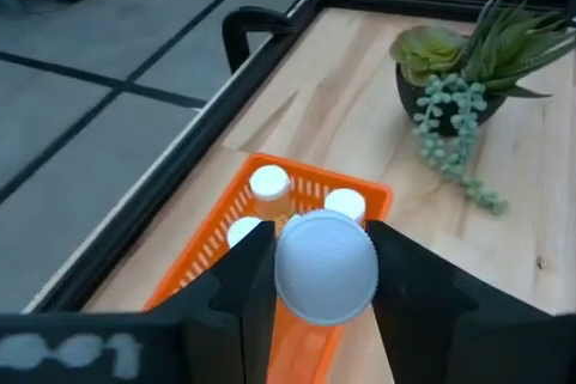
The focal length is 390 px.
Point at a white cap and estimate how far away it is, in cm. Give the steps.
Pixel: (322, 267)
Edge pixels: (326, 209), (326, 325)
Apparent size = 325 - 209 = 116 px
Physical size ≈ 2.7 cm
Depth = focal length · physical size / apparent size = 390 · 2.7 / 116 = 9.1 cm
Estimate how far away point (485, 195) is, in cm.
30.9
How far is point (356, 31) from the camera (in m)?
0.501
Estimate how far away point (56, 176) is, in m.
1.535
